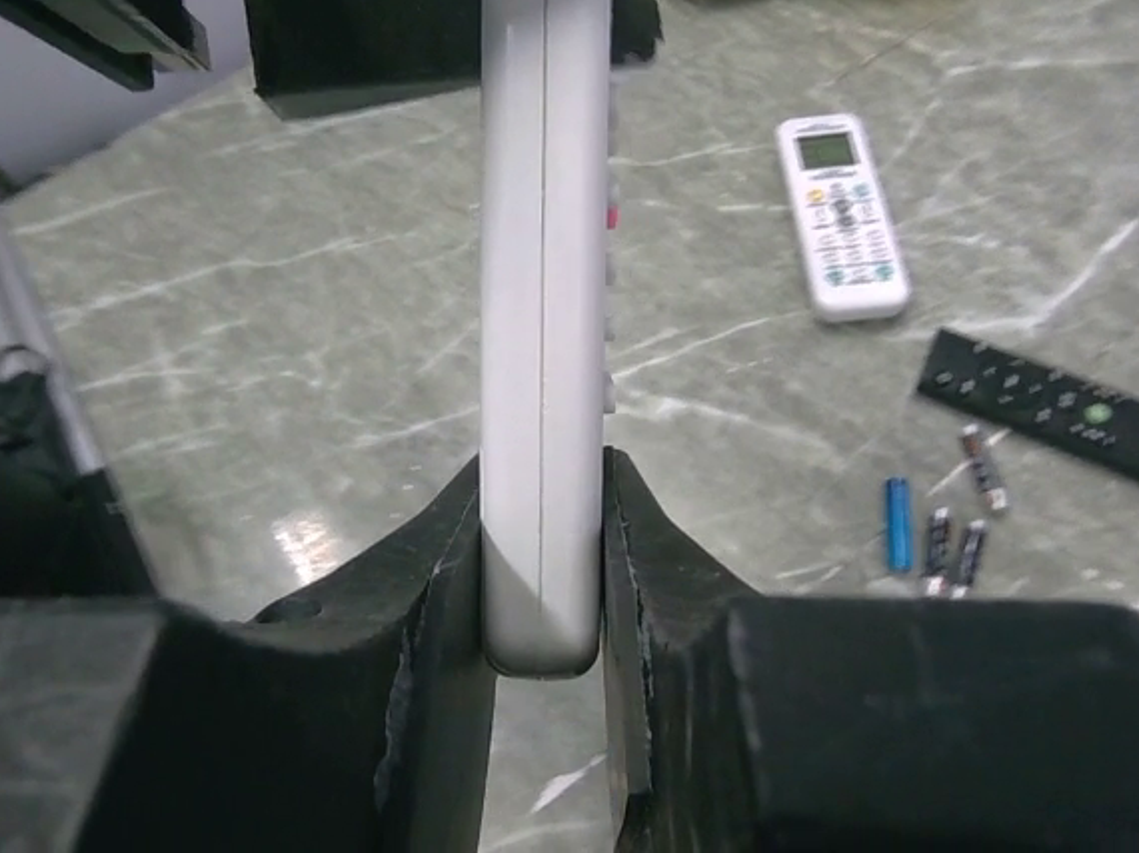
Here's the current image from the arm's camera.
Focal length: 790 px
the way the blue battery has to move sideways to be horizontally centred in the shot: left.
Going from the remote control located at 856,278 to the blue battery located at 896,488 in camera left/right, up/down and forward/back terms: 6 millimetres to the right, 103 millimetres down and 37 millimetres back.
